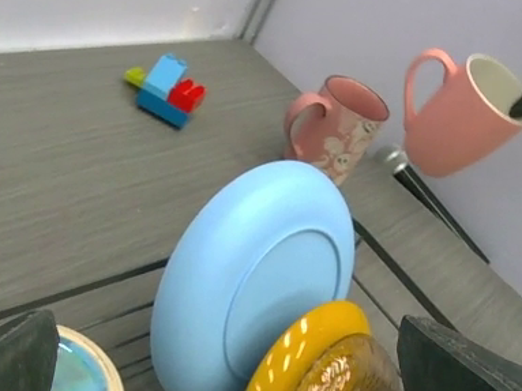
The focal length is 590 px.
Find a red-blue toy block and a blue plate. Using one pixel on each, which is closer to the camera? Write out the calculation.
Red-blue toy block: pixel (149, 101), depth ~ 69.9 cm
Blue plate: pixel (266, 251), depth ~ 38.0 cm
Compare the depths: 38.0 < 69.9
Closer to the camera: blue plate
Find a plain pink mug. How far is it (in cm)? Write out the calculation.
Pixel: (462, 126)
Edges: (468, 59), (468, 165)
Size in pixels = 165 - 59 = 106 px
Physical size ~ 9.7 cm
Distance from the camera = focal length * physical size / size in pixels = 590 * 9.7 / 106 = 54.0 cm
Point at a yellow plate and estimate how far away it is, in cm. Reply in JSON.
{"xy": [334, 320], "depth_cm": 39.8}
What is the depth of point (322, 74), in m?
0.936
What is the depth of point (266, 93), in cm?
87.5
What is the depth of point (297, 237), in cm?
40.1
